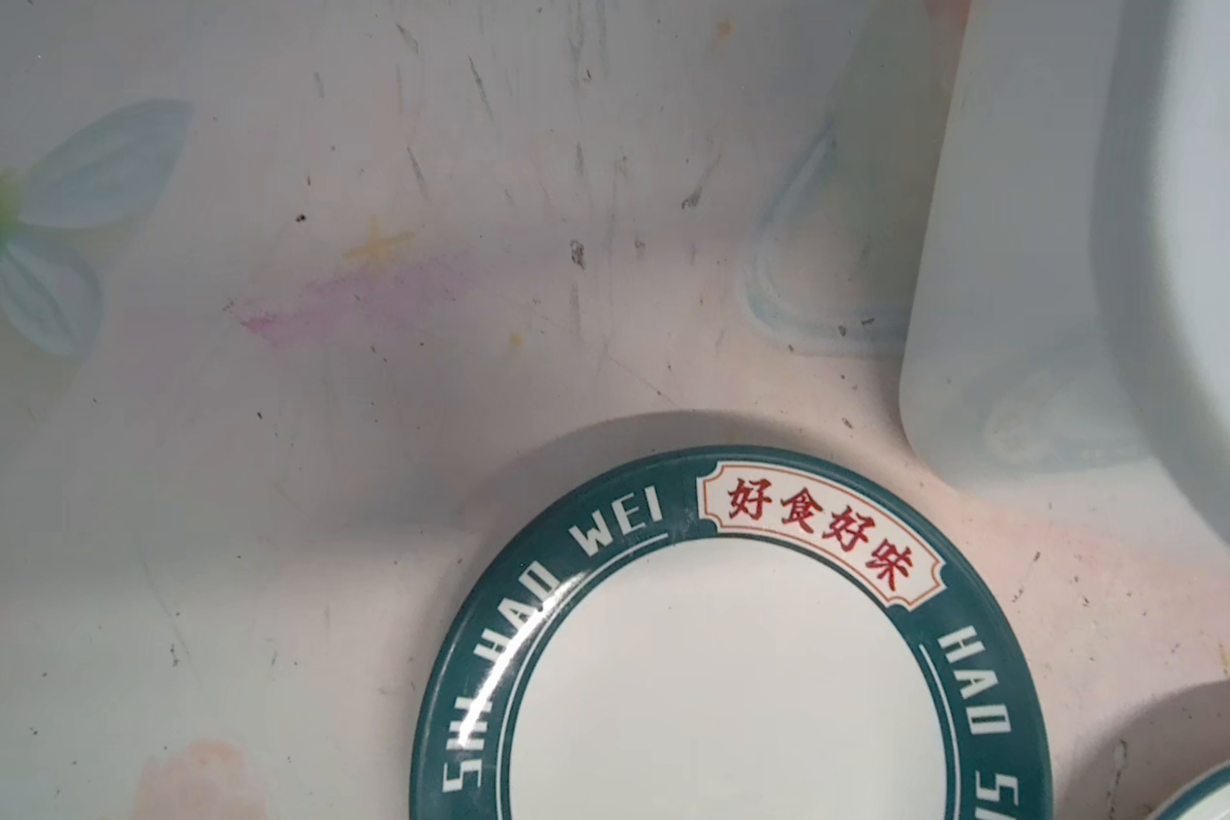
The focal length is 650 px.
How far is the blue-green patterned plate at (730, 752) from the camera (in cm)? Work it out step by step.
Real size: about 17.9 cm
Opposite edges: (418, 730), (1043, 730)
Apparent size = 1043 - 418 = 625 px
Distance = focal length * real size / apparent size = 650 * 17.9 / 625 = 18.6 cm
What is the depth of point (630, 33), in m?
0.226
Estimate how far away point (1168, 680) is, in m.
0.208
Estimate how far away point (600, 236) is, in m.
0.218
